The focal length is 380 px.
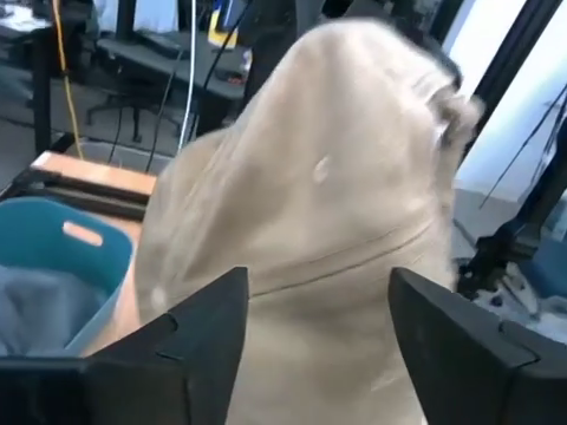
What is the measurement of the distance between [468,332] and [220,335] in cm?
4.5

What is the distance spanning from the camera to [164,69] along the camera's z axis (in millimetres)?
1109

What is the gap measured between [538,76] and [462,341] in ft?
12.333

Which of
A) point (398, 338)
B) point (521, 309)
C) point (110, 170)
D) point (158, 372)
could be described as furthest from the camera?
point (521, 309)

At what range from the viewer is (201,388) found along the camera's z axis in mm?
65

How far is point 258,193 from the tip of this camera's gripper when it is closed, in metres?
0.037

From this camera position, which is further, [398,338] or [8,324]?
[8,324]

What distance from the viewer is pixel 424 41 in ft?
0.839

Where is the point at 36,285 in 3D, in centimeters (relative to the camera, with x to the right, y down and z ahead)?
(-26.9, 7.9, 40.6)

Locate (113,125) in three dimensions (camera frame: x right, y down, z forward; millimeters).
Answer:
(-1245, -637, 2774)

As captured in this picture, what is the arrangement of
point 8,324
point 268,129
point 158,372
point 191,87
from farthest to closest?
point 191,87, point 8,324, point 268,129, point 158,372

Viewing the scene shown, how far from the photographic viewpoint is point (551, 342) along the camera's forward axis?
0.207ft

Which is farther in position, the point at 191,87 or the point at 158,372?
the point at 191,87

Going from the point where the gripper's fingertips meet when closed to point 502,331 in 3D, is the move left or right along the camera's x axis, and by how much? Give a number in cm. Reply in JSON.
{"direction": "right", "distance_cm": 3.1}

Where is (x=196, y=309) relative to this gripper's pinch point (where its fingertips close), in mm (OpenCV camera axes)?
(-25, -1, -35)

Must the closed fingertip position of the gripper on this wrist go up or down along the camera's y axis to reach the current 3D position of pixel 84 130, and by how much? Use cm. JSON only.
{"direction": "up", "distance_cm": 58.1}

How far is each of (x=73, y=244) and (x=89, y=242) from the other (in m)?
0.021

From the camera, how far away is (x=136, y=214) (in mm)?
725

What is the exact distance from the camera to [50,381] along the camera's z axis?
0.035m

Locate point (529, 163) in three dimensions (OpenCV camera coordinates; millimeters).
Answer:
(2195, -437, 3435)

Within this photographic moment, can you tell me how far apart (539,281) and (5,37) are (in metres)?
2.620

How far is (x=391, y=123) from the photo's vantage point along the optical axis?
122mm

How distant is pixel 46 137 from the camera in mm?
2159

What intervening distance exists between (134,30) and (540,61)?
122.65 inches

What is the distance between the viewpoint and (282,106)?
12.9 cm

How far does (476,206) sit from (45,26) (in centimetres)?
342.1

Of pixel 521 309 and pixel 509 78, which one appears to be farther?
pixel 521 309
